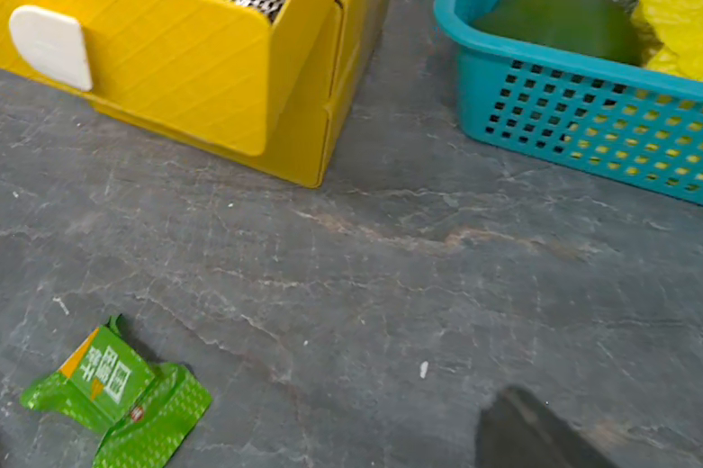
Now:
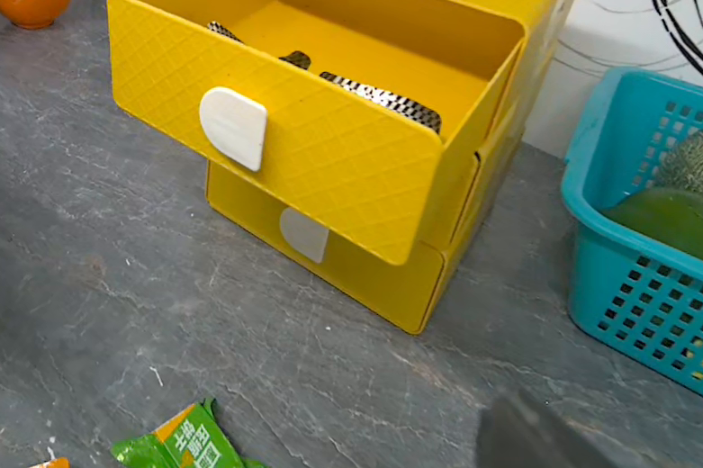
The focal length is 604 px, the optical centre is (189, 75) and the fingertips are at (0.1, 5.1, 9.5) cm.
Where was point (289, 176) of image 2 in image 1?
[128, 87]
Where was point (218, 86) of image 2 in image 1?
[22, 5]
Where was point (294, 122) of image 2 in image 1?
[115, 27]
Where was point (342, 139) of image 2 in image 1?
[168, 37]
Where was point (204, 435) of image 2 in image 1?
[112, 356]
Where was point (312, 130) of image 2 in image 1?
[136, 32]
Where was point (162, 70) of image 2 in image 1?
out of view
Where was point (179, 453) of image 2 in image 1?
[87, 383]
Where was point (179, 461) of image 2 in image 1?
[88, 391]
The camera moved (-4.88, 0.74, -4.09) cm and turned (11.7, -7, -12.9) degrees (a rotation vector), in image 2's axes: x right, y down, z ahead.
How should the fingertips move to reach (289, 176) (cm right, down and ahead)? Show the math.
Match in image 1: (128, 87)
Lens distortion: small
With the camera's turn undone = (128, 87) rotated by (-11.7, 7, 12.9) degrees = (186, 205)
Parallax in x = 186 - 289 = -103 px
Pixels from centre = 186 - 189 = -3 px
Depth = (focal length * move right - pixels from centre * move ahead) / parallax = (604 * (-4.88) - (-3) * (-4.09)) / (-103) = (-2947.52 - 12.27) / (-103) = -2959.79 / (-103) = 28.7 cm
Right of the camera ≈ 4.7 cm
Down from the camera ≈ 4.5 cm
Offset = (right, down, depth) - fingertips = (4.7, 4.5, 28.7) - (0.1, 5.1, 9.5) = (4.6, -0.6, 19.2) cm
If I closed now, would that point be between the fingertips? no
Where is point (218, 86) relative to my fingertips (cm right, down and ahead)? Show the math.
Match in image 1: (22, 5)
Lens distortion: small
With the camera's turn undone = (22, 5) rotated by (-11.7, 7, 12.9) degrees = (105, 102)
Parallax in x = 105 - 218 = -113 px
Pixels from centre = 105 - 189 = -84 px
Depth = (focal length * move right - pixels from centre * move ahead) / parallax = (604 * (-4.88) - (-84) * (-4.09)) / (-113) = (-2947.52 - 343.56) / (-113) = -3291.08 / (-113) = 29.1 cm
Right of the camera = (x - centre x) * depth / focal length = (218 - 189) * 29.1 / 604 = 1.4 cm
Down from the camera = (y - centre y) * depth / focal length = (86 - 75) * 29.1 / 604 = 0.5 cm
Offset = (right, down, depth) - fingertips = (1.4, 0.5, 29.1) - (0.1, 5.1, 9.5) = (1.3, -4.6, 19.6) cm
If I closed now, would that point be between the fingertips? no
